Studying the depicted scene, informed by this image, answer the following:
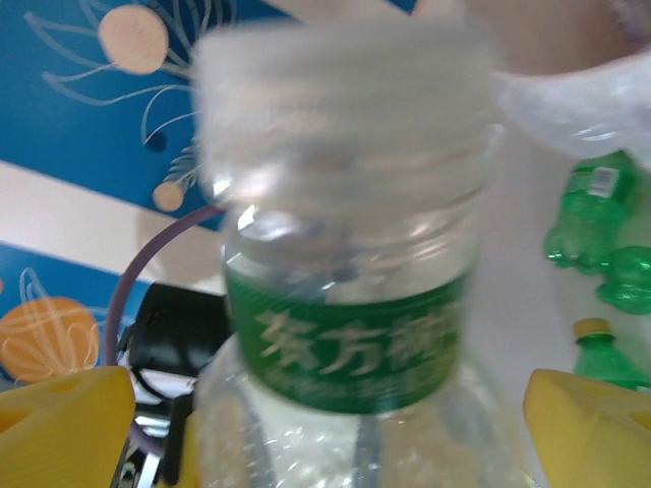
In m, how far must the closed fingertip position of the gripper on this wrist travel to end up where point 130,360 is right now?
0.184

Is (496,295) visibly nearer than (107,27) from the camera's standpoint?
Yes

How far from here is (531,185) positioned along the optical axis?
53.5cm

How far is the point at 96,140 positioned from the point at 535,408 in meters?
0.726

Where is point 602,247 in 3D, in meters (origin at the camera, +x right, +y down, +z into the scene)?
(0.267, 0.003, 0.378)

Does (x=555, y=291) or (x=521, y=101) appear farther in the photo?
(x=555, y=291)

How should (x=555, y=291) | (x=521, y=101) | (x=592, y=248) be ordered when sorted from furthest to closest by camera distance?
(x=555, y=291) > (x=592, y=248) > (x=521, y=101)

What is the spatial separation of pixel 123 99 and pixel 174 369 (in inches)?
22.29

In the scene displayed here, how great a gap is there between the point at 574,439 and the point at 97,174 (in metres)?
0.733

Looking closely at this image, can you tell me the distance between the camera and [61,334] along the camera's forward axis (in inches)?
26.77

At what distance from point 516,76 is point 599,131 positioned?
0.041 meters

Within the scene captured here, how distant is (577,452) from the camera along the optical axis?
76 millimetres

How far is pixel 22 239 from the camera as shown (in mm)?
640

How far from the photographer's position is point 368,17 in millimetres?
745

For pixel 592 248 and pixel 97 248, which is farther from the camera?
pixel 97 248

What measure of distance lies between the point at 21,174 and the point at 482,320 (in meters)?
0.728

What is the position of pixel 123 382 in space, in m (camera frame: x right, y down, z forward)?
(-0.047, 0.032, 0.093)

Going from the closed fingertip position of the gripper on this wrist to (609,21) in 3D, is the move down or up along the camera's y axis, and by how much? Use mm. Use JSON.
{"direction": "up", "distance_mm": 183}

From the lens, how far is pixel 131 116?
656mm

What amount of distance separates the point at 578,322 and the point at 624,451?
0.367m

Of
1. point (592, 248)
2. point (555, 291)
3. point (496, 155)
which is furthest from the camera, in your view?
point (496, 155)

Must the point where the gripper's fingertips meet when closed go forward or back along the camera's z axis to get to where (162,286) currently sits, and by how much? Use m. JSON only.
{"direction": "forward", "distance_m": 0.158}

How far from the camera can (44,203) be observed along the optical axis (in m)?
0.640

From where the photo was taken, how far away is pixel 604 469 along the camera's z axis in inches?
2.71

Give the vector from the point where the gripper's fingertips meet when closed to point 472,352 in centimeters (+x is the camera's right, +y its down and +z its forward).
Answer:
(19.9, 11.2, 44.2)

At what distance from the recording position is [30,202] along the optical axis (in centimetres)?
63.3

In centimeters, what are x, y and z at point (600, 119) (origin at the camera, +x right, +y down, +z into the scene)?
(10.5, -4.7, 15.1)
